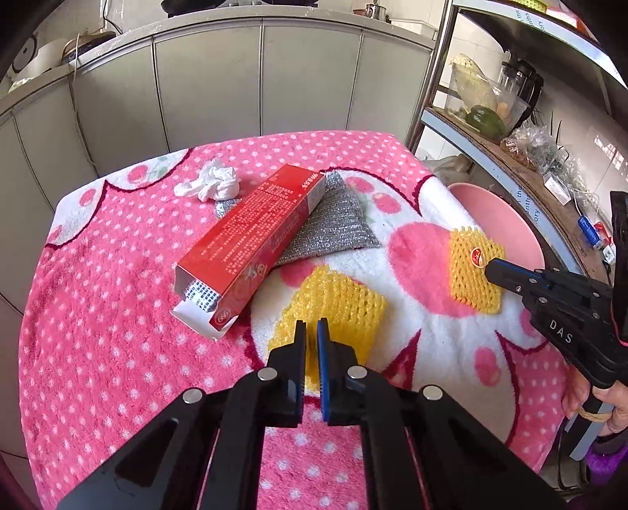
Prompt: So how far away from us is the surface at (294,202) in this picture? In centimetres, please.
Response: 17.8

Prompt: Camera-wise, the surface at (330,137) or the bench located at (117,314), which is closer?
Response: bench located at (117,314)

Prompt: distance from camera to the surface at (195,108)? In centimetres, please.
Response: 70.0

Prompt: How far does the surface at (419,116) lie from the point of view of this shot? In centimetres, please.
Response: 53.4

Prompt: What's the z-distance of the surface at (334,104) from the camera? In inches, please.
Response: 34.5

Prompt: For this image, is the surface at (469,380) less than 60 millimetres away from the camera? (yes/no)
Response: no

